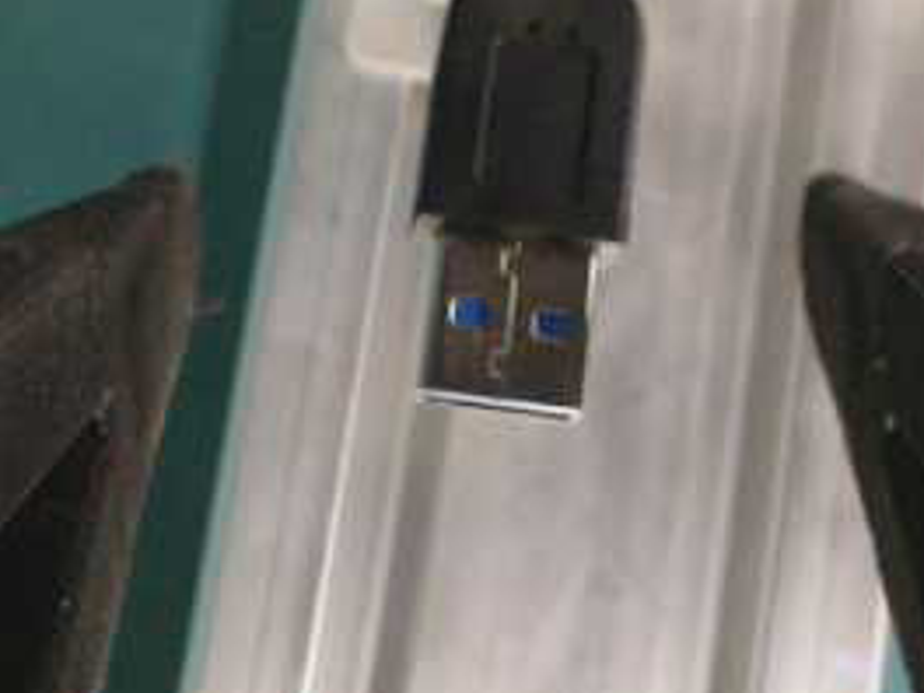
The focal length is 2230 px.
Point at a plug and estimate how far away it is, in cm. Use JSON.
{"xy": [530, 113], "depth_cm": 15.6}
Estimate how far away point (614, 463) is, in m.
0.21
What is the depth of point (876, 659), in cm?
20.3
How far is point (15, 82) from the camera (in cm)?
22.3
